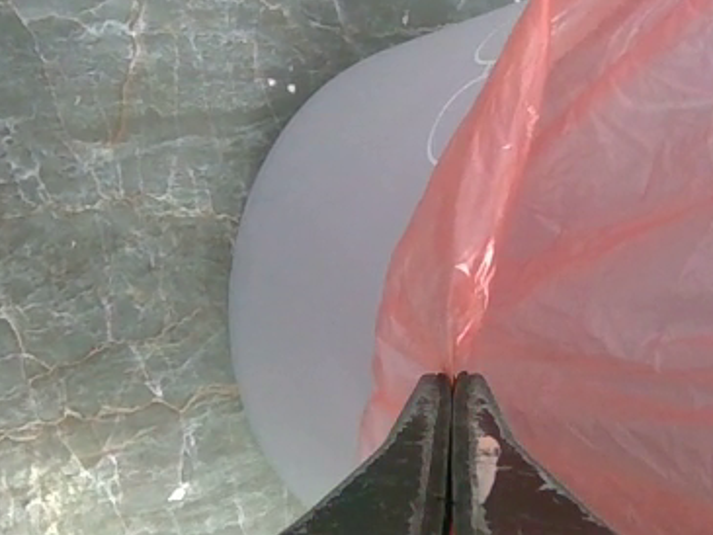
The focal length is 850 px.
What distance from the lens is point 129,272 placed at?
251 millimetres

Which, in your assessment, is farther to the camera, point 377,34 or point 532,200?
point 377,34

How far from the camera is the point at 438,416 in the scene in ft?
0.389

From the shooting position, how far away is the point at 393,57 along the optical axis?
27.6 cm

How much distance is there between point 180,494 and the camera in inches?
10.36

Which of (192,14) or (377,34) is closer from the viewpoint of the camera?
(192,14)

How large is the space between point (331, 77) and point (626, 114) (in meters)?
0.129

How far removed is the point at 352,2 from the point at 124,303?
126 mm

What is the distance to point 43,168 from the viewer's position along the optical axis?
0.236 metres

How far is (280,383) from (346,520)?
7.20 inches

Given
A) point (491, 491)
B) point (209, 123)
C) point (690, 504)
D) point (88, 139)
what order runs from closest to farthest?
point (491, 491)
point (690, 504)
point (88, 139)
point (209, 123)

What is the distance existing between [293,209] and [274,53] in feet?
0.174

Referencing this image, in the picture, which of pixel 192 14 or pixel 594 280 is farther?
pixel 192 14

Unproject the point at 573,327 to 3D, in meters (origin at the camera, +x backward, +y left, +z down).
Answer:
(-0.184, -0.049, 0.013)

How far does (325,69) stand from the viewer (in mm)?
286

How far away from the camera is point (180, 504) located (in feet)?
0.864

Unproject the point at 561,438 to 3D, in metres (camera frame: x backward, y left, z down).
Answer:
(-0.179, -0.045, 0.037)

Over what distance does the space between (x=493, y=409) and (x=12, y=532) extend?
0.549ft

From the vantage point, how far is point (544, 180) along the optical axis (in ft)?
0.605

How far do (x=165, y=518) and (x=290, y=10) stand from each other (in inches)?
6.41

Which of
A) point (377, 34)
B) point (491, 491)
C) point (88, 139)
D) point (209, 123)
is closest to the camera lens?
point (491, 491)

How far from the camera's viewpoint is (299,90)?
0.281 m

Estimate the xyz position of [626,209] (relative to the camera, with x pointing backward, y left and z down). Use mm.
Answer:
(-183, -60, -13)
